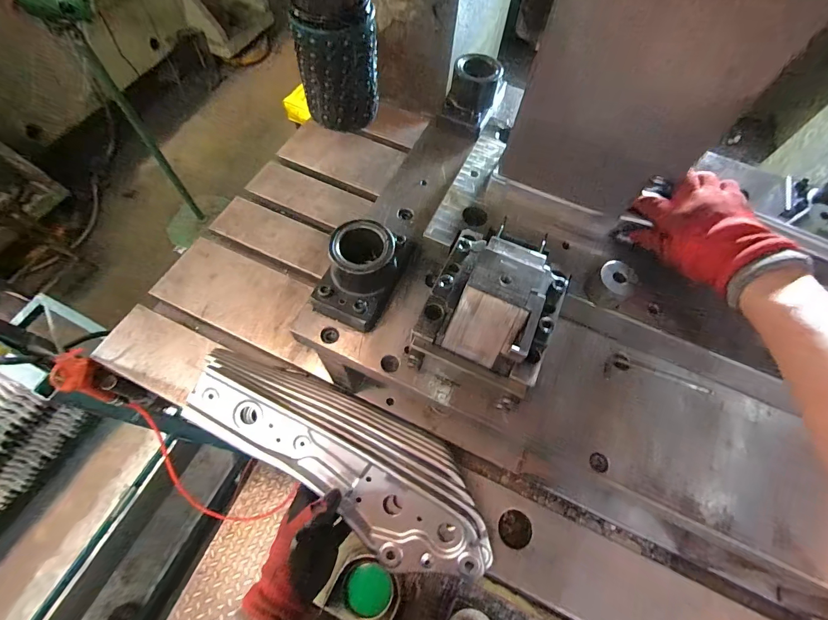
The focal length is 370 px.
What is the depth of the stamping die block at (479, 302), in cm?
37.9
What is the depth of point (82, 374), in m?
0.63
